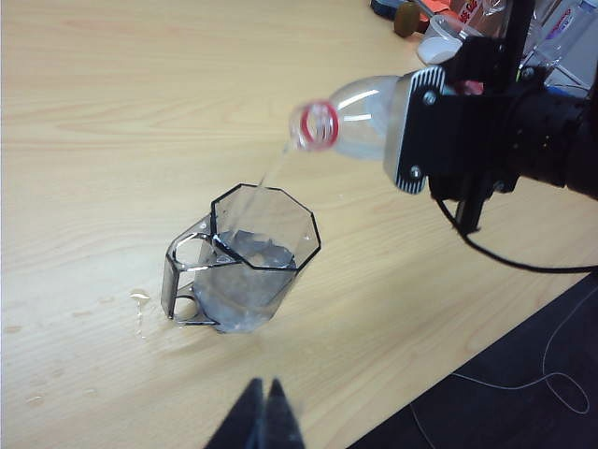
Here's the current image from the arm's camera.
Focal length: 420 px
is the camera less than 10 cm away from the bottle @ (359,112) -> nope
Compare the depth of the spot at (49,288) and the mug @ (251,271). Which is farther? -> the spot at (49,288)
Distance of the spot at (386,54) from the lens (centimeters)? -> about 89.5 cm
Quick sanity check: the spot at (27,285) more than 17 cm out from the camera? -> yep
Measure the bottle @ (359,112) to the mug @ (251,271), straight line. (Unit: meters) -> about 0.129 m
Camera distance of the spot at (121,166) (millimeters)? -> about 416 mm
